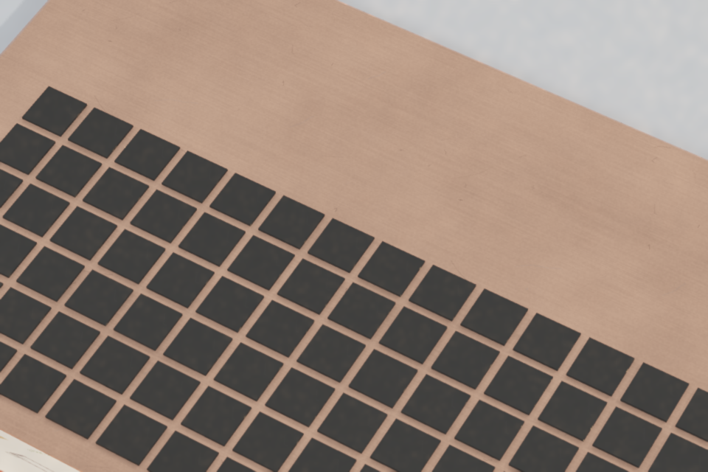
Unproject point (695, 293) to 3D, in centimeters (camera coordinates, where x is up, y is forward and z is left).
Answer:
(-1.8, 77.6, -11.0)

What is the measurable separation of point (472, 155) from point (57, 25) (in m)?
0.156

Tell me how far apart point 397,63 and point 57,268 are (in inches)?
5.55

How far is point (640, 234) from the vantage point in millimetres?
791

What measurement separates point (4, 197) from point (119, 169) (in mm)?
39

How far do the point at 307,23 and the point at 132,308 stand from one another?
13.4cm

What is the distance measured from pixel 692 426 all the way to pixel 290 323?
0.131m

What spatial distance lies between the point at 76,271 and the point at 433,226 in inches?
4.63

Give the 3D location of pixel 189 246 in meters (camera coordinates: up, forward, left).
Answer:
(-0.004, 0.789, 0.054)

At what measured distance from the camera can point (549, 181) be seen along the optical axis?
2.639 feet

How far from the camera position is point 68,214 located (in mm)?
799

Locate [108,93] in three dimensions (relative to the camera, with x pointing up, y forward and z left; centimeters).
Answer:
(4.9, 83.0, 8.4)

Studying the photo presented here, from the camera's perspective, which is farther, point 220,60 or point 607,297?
point 220,60

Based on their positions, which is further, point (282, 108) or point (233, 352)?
point (282, 108)

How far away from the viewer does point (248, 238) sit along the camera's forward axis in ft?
2.599

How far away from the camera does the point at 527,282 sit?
0.780 m

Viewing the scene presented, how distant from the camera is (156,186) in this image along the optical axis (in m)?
0.805

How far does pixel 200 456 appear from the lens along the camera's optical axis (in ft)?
2.433

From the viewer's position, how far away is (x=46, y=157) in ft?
2.669

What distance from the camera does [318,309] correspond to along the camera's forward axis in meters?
0.774
